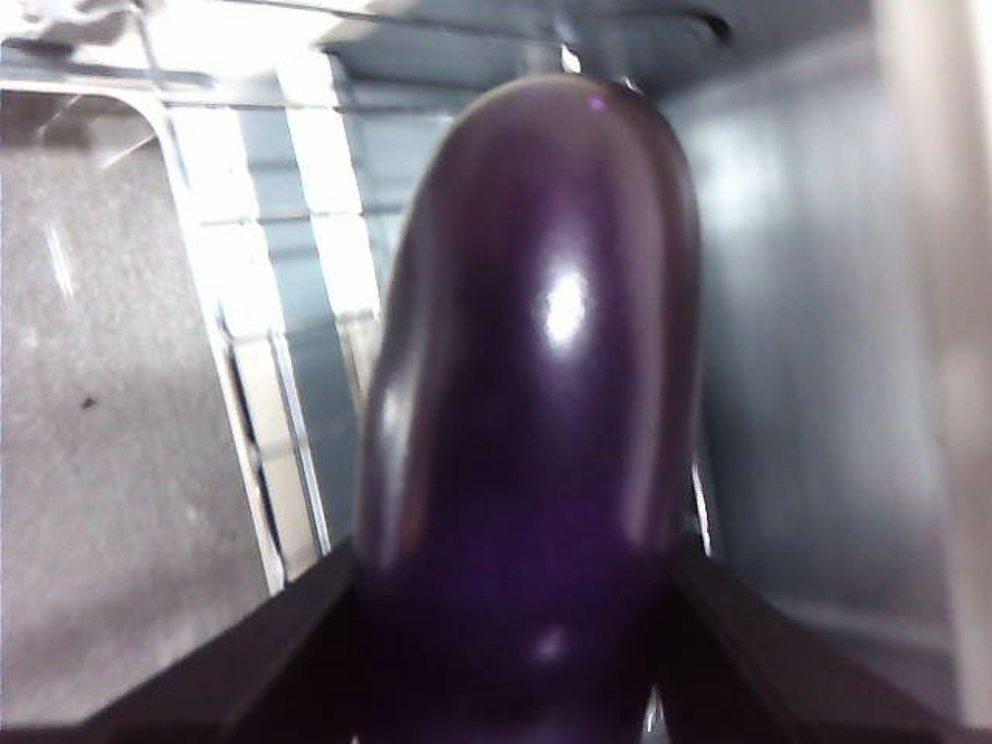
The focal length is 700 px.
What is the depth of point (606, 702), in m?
0.082
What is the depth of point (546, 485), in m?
0.074
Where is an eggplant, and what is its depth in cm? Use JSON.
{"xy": [532, 409], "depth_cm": 7.4}
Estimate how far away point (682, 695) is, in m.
0.092
